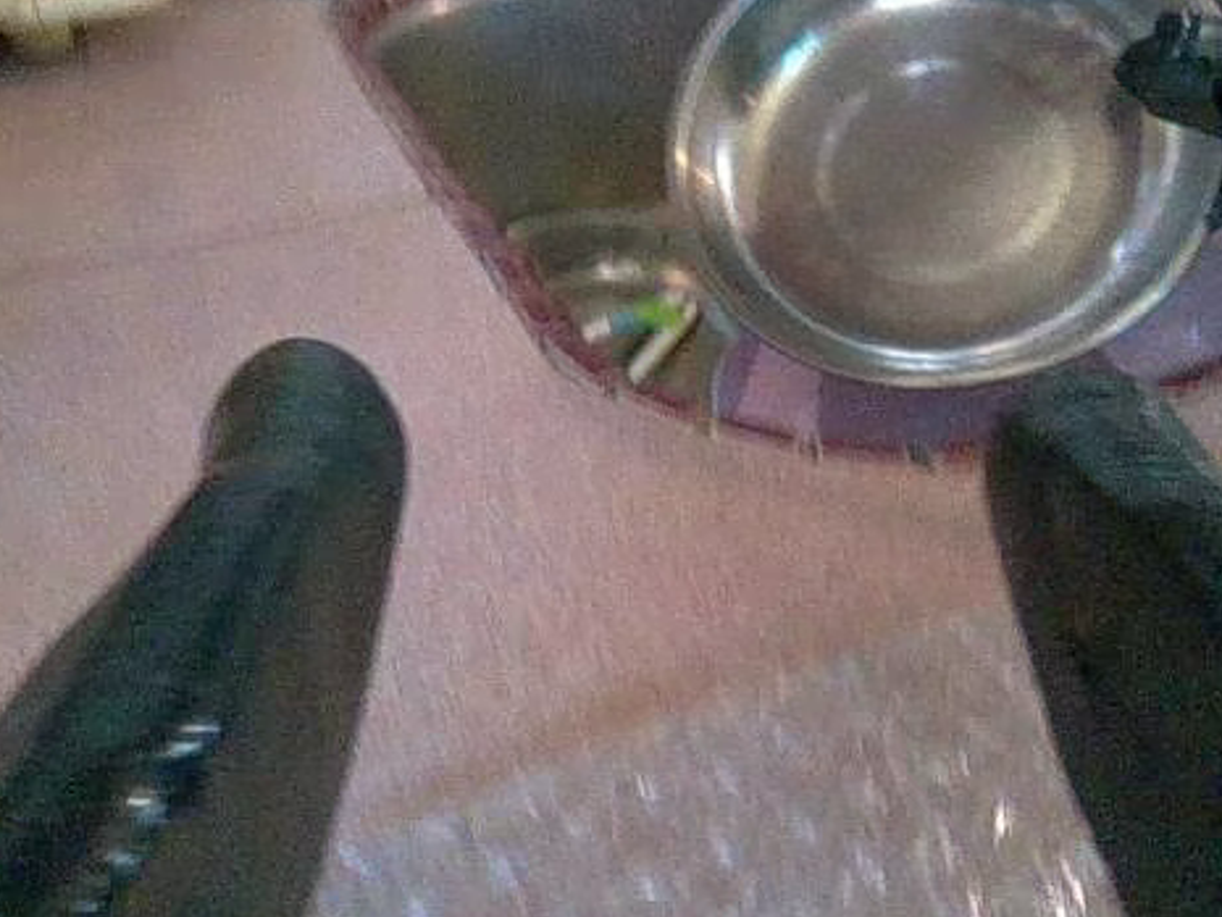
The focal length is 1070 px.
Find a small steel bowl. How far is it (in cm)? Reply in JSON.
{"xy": [923, 187], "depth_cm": 33.4}
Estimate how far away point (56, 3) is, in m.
0.31
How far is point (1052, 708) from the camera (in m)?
0.09
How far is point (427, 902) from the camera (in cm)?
14.2
